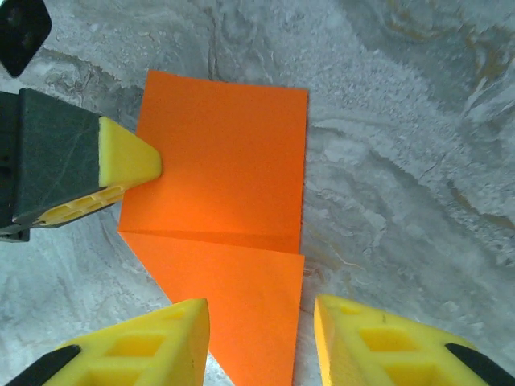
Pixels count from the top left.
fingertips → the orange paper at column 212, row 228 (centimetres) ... 8.8
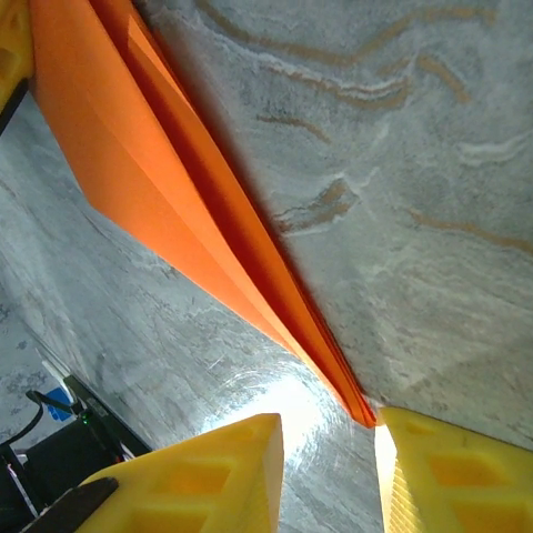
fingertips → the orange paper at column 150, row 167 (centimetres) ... 8.3
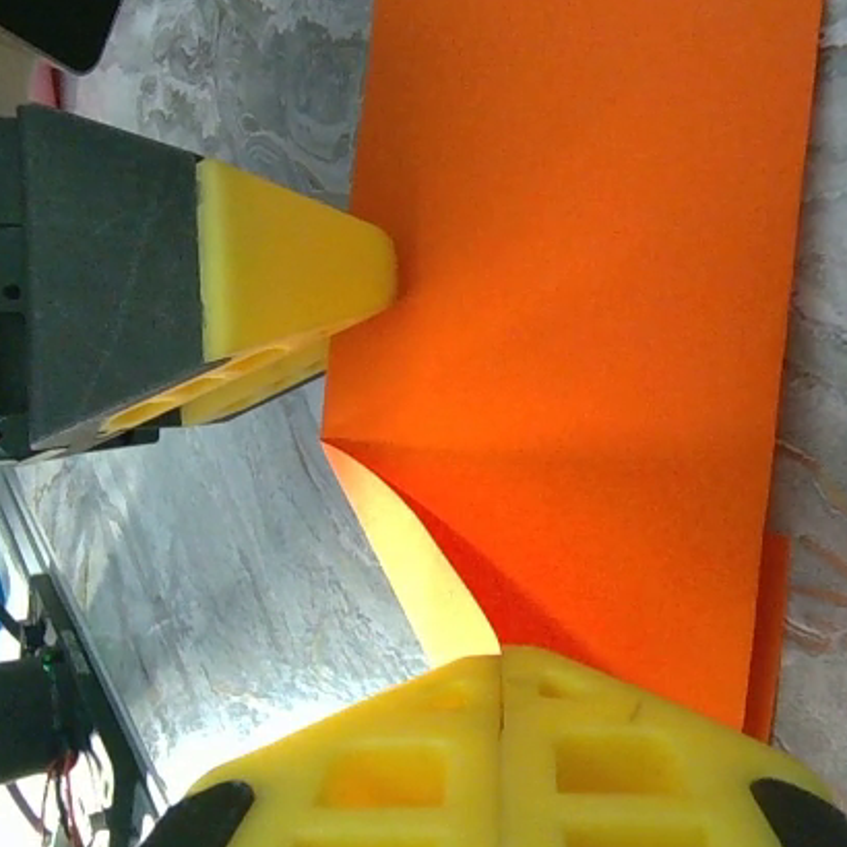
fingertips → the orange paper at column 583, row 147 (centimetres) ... 9.2
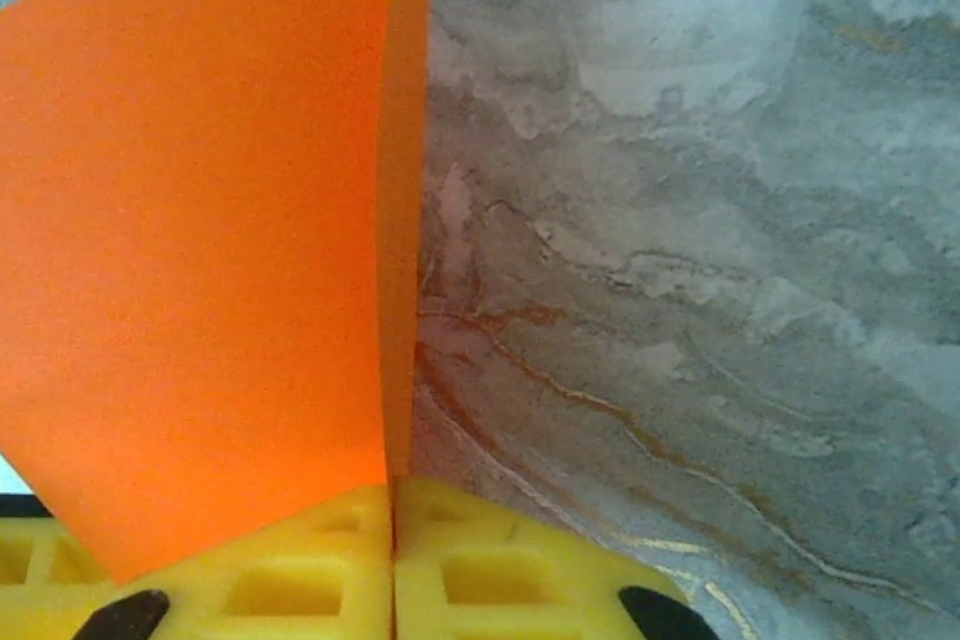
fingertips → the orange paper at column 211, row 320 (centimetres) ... 3.5
